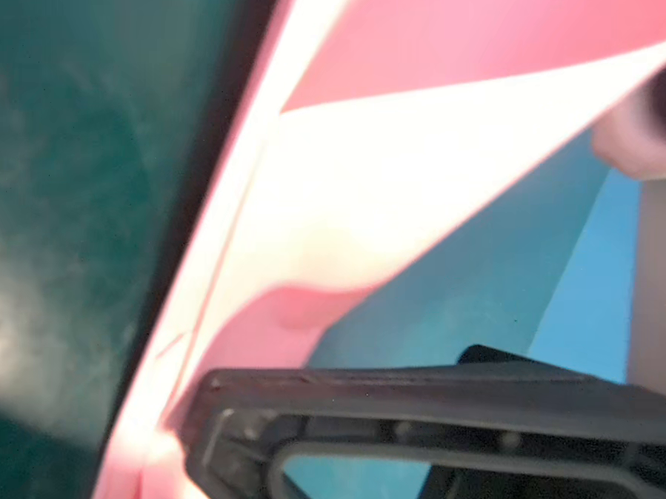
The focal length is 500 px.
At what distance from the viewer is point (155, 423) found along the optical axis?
0.078 meters

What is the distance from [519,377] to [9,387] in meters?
0.090

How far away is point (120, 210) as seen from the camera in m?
0.057

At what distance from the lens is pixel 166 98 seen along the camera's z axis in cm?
5.7

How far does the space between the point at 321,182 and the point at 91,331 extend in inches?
1.63

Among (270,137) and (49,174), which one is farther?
(270,137)

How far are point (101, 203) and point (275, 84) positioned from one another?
2.8 centimetres

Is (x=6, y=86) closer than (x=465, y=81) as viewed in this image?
Yes

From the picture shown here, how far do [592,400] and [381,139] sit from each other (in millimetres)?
55

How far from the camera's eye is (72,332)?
0.057 m

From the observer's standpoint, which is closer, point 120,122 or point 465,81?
point 120,122

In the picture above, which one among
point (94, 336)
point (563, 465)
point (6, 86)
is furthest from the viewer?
point (563, 465)

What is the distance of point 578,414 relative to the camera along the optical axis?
0.304ft

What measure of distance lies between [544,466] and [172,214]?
0.222 ft

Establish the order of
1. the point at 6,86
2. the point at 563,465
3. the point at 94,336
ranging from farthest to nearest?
1. the point at 563,465
2. the point at 94,336
3. the point at 6,86

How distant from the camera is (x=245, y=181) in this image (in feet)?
0.240

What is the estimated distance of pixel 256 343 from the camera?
0.308 ft

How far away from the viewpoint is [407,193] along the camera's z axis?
0.088 m

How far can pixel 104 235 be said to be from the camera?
57 millimetres

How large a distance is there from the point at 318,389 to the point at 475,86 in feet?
0.160

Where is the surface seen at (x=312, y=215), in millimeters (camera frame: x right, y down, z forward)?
(-4, -5, 84)

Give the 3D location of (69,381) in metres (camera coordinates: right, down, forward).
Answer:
(-0.034, 0.017, 0.059)

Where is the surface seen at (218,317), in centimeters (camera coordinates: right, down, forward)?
(-1.9, 1.1, 8.1)
